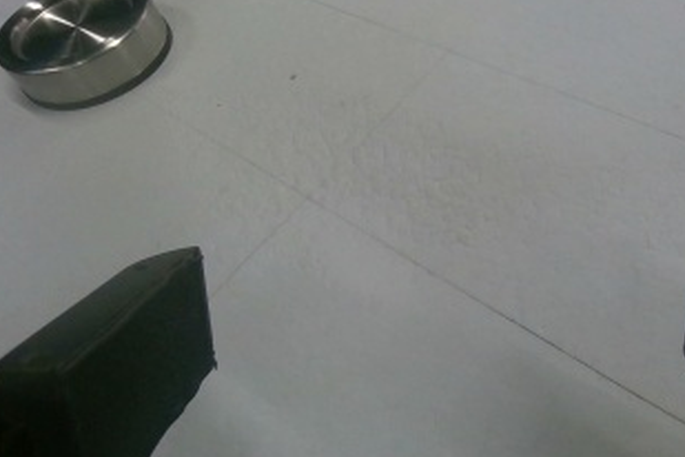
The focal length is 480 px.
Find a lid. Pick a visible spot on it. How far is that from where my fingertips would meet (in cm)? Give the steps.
Where the fingertips would meet: pixel (440, 262), depth ≈ 11.2 cm
Lid: pixel (83, 36), depth ≈ 21.4 cm
Forward = object depth − fingertip depth = 21.4 − 11.2 = 10.2 cm
Right of the fingertips ≈ -15.2 cm
Down from the fingertips ≈ -9.5 cm
Distance = √(forward² + right² + down²) = √(10.2² + (-15.2)² + (-9.5)²) = 20.6 cm
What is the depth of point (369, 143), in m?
0.188
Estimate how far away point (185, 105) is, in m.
0.210
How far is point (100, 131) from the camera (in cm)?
20.7
